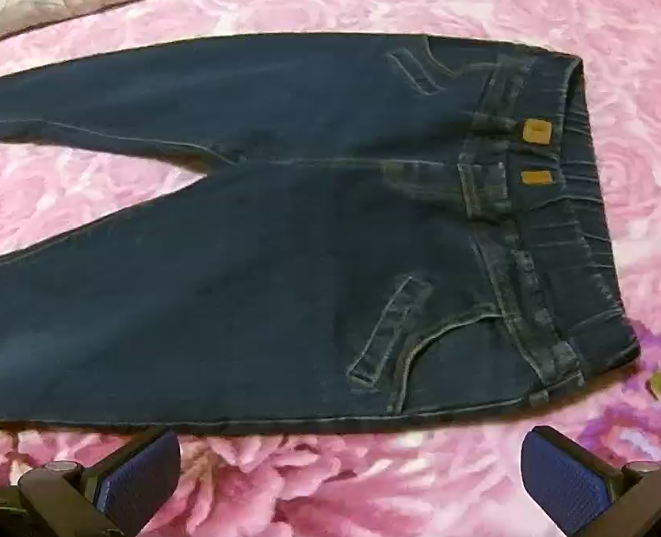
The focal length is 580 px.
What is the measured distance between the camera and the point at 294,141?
524 mm

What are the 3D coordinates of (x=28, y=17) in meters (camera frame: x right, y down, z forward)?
(-0.473, -0.393, 0.787)

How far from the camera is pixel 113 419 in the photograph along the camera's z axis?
0.39m

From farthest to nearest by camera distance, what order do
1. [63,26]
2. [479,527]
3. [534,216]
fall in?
[63,26] > [534,216] > [479,527]

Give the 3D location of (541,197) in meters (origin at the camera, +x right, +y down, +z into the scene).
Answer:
(0.158, -0.054, 0.427)

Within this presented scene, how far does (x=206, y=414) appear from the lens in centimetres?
38.2

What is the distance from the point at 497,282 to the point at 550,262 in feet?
0.14

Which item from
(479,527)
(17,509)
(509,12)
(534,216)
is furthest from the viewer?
(509,12)

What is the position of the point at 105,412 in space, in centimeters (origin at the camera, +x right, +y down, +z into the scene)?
(-16.3, 10.3, 40.0)

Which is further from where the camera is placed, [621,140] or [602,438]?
[621,140]

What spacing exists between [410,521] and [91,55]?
2.153 ft

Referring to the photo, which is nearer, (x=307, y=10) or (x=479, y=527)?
(x=479, y=527)

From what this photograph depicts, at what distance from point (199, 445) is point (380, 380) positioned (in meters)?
0.13

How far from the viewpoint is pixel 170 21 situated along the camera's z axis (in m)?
0.73

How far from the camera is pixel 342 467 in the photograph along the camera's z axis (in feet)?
1.18

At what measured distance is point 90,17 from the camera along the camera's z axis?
79.9cm

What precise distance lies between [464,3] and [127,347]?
52.8 centimetres

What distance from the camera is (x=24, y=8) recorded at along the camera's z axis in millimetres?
775

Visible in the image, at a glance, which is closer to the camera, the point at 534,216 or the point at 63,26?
the point at 534,216

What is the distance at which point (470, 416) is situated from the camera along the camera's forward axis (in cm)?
35.1

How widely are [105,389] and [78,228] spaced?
17.4 cm

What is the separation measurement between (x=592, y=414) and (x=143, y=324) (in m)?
0.33

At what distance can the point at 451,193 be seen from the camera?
447 millimetres
